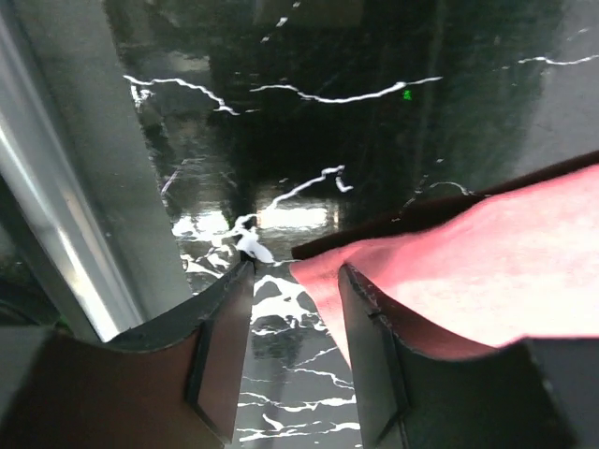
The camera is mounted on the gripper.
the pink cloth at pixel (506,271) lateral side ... right
